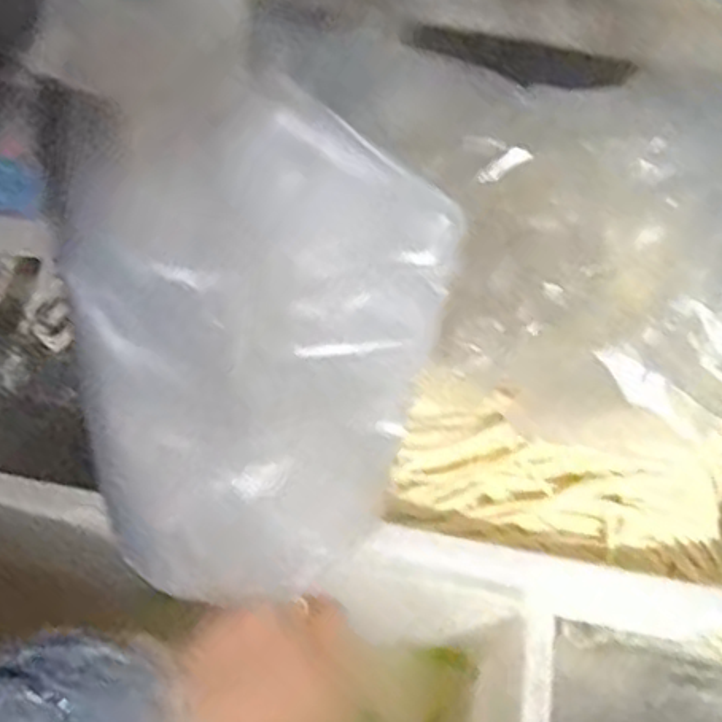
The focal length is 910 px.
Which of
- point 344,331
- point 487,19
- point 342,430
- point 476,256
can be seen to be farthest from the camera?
point 476,256

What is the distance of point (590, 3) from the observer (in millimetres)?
204

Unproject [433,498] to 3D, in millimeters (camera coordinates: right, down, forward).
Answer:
(38, 71, 484)

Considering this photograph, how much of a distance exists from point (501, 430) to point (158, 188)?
0.272 meters

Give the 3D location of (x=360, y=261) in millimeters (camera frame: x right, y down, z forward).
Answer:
(0, -34, 308)

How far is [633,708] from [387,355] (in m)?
0.327

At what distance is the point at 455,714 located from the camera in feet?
1.751

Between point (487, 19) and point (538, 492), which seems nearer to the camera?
point (487, 19)

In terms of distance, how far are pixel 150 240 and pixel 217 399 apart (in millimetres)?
79

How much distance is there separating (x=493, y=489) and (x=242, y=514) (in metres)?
0.155

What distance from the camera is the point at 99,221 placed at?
0.872 ft

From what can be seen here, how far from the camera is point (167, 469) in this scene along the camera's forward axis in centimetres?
35.3

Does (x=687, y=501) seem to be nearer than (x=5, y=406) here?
Yes

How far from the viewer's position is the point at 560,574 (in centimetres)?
46.9

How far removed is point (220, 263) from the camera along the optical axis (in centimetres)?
28.6

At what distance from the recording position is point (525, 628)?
481 millimetres

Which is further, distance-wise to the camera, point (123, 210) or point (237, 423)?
point (237, 423)

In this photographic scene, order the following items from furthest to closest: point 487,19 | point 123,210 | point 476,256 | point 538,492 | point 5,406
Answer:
point 5,406 > point 538,492 > point 476,256 > point 123,210 > point 487,19

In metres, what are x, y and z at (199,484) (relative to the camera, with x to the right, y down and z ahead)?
(-0.063, 0.047, 0.362)

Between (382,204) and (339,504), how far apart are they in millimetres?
148

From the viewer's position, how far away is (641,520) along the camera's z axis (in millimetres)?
479

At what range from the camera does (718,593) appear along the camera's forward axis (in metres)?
0.464

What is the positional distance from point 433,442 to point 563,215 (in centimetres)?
13.8
